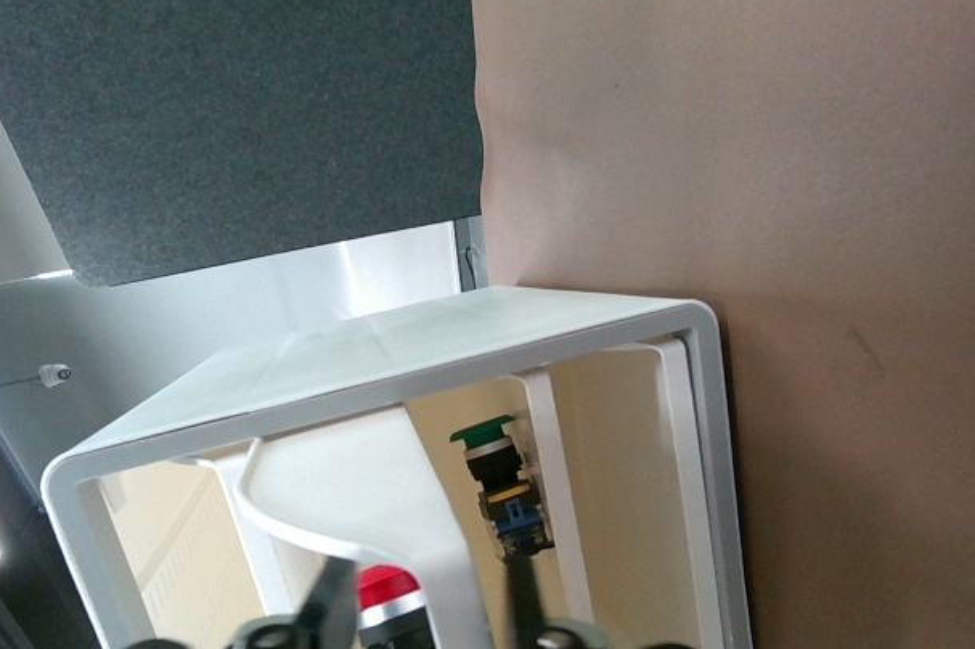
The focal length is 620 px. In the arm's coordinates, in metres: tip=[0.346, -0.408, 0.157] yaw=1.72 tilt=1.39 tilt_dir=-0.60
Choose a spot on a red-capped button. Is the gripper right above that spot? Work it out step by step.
Red-capped button: pixel (384, 582)
Spot straight below the gripper: (937, 459)
Offset right in the picture ≈ -0.024 m
Offset up in the picture ≈ -0.031 m
Picture right, in the arm's axes = (cos(yaw), sin(yaw)) = (cos(1.72), sin(1.72)) = (-0.149, 0.989)
Picture up, in the arm's axes = (-sin(yaw), cos(yaw)) = (-0.989, -0.149)
Move = offset right × picture right + offset up × picture up = -0.024 × (-0.149, 0.989) + (-0.031) × (-0.989, -0.149) = (0.034, -0.019) m
Goal = tip + move = (0.346, -0.408) + (0.034, -0.019) = (0.380, -0.427) m
Distance to move = √(0.034² + (-0.019)²) = 0.039 m
Lined up (within 0.02 m)? 0.039 ≥ 0.02, so no
